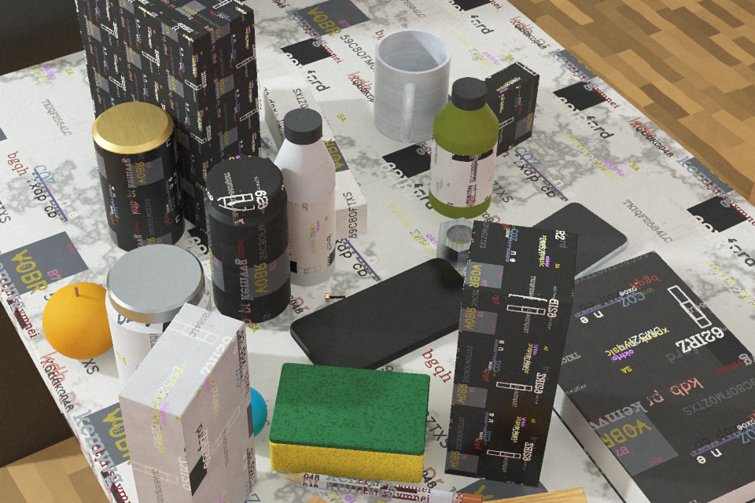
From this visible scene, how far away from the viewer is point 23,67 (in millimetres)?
1330

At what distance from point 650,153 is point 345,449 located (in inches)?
18.77

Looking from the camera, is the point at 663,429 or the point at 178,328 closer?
the point at 178,328

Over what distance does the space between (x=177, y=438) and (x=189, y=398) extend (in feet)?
0.093

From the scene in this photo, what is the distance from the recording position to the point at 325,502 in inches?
34.57

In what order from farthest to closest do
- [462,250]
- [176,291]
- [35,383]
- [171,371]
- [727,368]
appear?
[35,383]
[462,250]
[727,368]
[176,291]
[171,371]

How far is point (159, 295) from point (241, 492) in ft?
0.502

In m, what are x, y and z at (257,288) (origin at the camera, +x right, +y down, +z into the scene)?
(-0.095, 0.029, 1.003)

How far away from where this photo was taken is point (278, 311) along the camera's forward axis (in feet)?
3.399

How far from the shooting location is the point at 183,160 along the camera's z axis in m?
1.073

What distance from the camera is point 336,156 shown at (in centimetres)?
113.7

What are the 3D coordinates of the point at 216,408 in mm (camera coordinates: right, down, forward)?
(-102, 100, 804)

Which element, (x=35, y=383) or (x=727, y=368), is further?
(x=35, y=383)

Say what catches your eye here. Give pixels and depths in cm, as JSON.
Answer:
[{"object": "jar", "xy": [248, 238], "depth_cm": 96.4}]

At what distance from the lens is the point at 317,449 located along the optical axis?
910mm

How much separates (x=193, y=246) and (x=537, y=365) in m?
0.386

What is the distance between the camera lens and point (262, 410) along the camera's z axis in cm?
93.6

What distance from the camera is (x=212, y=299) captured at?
1.059 metres
